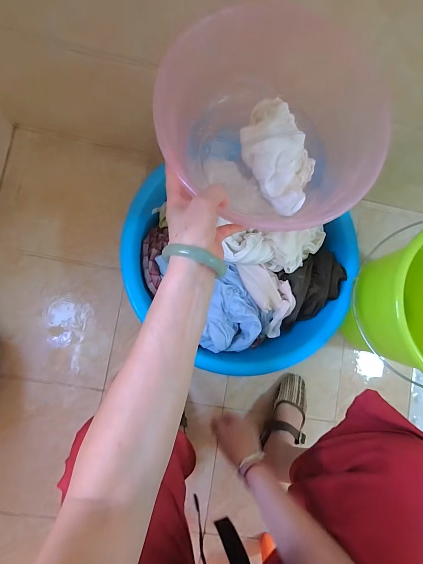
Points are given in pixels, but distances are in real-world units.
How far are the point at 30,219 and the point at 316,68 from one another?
707mm

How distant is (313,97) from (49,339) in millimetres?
738

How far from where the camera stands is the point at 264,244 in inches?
22.76

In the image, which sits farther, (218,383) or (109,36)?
(218,383)

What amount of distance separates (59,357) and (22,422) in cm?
16.8

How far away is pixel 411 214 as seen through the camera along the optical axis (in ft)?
2.684

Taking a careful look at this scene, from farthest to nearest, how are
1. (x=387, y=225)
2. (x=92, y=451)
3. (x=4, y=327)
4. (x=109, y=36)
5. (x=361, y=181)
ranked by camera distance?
(x=387, y=225) → (x=4, y=327) → (x=109, y=36) → (x=361, y=181) → (x=92, y=451)

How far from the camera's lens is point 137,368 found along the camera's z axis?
0.264 meters

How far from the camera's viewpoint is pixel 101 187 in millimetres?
764

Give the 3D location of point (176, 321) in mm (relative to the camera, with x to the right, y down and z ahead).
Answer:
(-32, 38, 277)

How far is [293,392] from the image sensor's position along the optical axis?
0.725 m

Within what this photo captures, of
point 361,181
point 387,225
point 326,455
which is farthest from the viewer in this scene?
point 387,225

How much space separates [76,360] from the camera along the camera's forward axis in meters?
0.735

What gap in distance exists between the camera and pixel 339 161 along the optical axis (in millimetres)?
441

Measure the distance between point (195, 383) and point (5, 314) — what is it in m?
0.486

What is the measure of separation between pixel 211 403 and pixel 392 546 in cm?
47.3

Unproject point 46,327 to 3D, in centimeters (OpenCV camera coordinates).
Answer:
(-39.9, 11.1, 73.0)

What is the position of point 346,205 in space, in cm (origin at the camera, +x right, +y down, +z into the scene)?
(16.5, -9.2, 36.2)

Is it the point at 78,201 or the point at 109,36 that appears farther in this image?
the point at 78,201

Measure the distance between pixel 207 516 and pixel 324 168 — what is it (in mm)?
797

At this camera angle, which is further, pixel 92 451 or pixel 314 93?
pixel 314 93

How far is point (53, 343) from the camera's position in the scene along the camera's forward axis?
0.729m

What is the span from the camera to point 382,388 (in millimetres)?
795
